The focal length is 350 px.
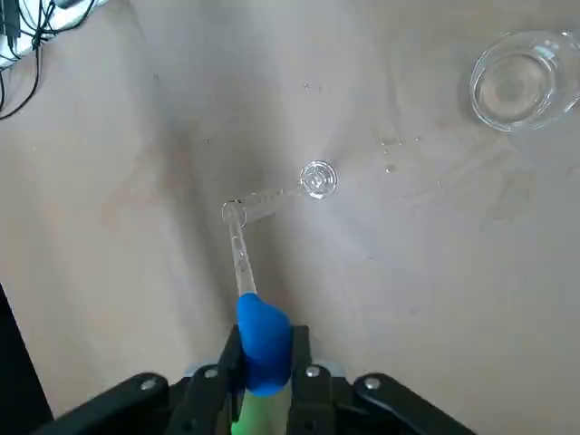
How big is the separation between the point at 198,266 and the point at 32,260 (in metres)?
0.624

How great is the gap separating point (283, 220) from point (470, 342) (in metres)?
0.349

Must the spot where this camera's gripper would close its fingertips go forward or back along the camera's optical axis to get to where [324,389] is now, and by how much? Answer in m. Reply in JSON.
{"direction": "back", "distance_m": 0.057}

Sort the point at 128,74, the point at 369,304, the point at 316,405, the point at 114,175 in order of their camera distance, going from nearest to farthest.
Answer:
the point at 316,405, the point at 369,304, the point at 128,74, the point at 114,175

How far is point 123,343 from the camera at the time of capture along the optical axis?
2.990 ft

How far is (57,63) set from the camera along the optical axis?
29.96 inches

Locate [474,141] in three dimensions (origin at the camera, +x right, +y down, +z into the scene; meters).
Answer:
(0.240, -0.101, 0.457)

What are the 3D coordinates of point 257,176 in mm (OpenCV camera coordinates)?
(-58, -75, 612)

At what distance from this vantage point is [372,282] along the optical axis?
0.569 meters

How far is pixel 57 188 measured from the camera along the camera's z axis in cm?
87.0

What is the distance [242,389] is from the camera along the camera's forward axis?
12.9cm

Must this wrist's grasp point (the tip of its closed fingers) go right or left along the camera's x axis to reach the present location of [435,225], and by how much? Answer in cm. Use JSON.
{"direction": "right", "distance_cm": 21.7}

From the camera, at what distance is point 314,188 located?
57.3 centimetres

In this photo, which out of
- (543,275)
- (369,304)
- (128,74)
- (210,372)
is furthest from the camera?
(128,74)

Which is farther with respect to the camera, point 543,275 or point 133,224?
point 133,224

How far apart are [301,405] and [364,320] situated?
534mm

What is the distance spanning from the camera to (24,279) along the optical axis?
1050 millimetres

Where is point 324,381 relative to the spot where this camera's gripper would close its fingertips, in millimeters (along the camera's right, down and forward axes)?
(18, -7, -53)

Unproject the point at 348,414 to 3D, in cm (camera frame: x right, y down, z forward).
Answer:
(1.6, 5.5, 9.8)

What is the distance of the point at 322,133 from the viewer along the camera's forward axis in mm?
544

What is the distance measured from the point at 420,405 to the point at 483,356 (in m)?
0.523

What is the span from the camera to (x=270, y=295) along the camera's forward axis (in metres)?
0.664

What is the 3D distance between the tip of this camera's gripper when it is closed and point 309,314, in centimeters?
49.7

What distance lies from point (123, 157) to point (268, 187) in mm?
353

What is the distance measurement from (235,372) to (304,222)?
0.482m

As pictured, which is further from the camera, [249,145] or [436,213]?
[249,145]

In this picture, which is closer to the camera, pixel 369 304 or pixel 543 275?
pixel 543 275
